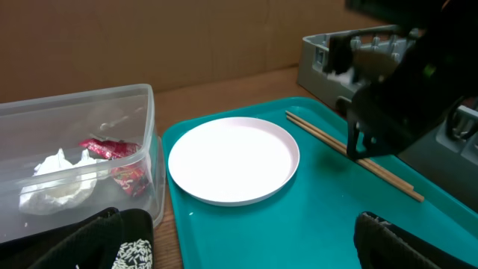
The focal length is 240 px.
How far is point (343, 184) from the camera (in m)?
0.320
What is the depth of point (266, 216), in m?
0.286
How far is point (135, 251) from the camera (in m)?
0.253
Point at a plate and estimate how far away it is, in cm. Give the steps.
Position in the image: (234, 157)
Edge pixels: (169, 161), (298, 161)
Apparent size = 298 - 169 = 129 px
Real size ≈ 18.1 cm
Depth = focal length * real size / apparent size = 240 * 18.1 / 129 = 33.7 cm
